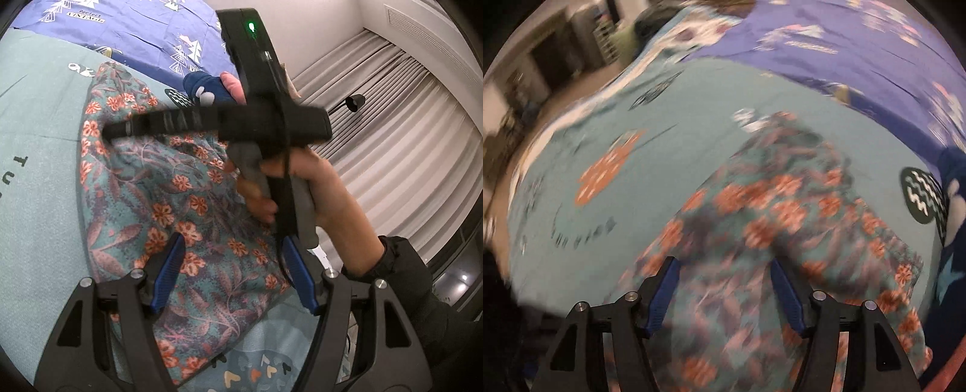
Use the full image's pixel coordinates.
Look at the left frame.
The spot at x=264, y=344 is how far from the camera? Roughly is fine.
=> That's 0.11 meters.
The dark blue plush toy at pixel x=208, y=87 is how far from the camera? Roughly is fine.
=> That's 0.36 meters.
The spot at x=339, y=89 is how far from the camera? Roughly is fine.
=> That's 1.24 meters.
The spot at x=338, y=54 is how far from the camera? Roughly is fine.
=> That's 1.24 meters.
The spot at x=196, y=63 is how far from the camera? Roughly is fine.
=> That's 0.69 meters.
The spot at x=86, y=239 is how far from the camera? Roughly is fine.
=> That's 0.07 meters.
